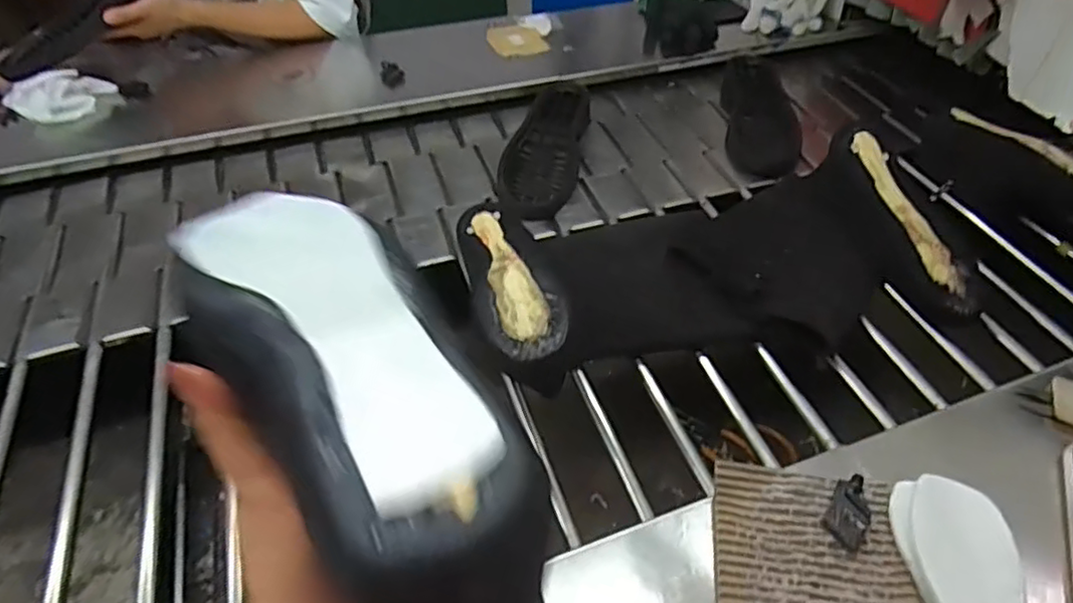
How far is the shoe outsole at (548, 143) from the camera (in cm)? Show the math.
Edge pixels: (556, 84), (528, 221)
Real size ≈ 19.6 cm
Size in the image = sqrt((556 - 528)^2 + (221 - 84)^2) = 140 px
Focal length ≈ 660 px
Distance from the camera = focal length * real size / size in the image = 660 * 19.6 / 140 = 92.4 cm
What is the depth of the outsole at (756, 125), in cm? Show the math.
Edge pixels: (752, 56), (766, 180)
Real size ≈ 18.7 cm
Size in the image = sqrt((766 - 752)^2 + (180 - 56)^2) = 125 px
Distance from the camera = focal length * real size / size in the image = 660 * 18.7 / 125 = 98.7 cm
